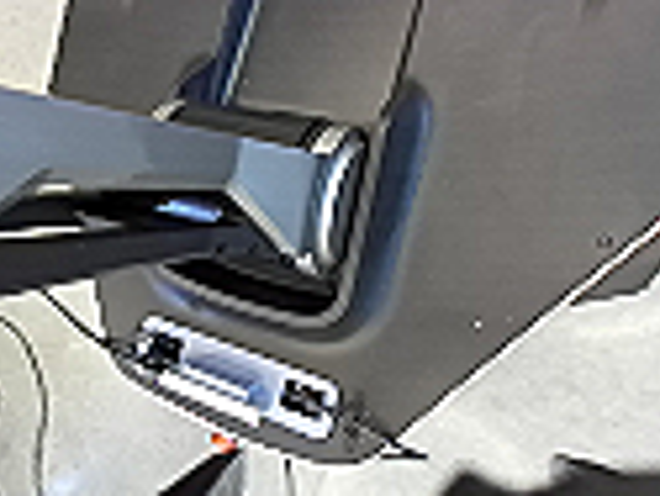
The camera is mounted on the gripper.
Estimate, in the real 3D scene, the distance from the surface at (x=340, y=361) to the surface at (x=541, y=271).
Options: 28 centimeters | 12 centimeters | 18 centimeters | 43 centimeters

18 centimeters

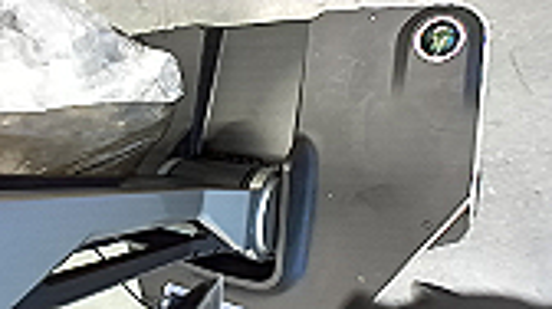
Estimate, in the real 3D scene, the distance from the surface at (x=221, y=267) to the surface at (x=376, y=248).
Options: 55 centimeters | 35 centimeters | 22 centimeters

22 centimeters

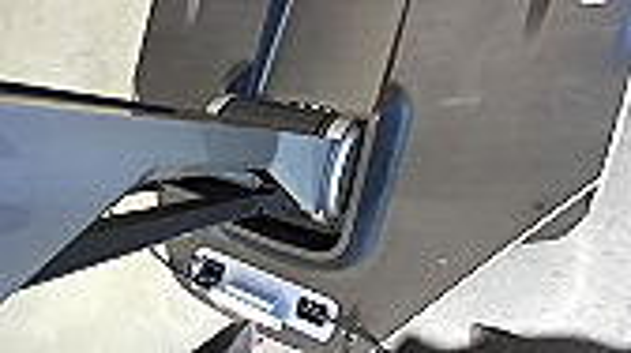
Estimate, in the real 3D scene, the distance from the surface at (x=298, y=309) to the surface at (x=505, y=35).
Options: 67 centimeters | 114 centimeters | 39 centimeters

39 centimeters

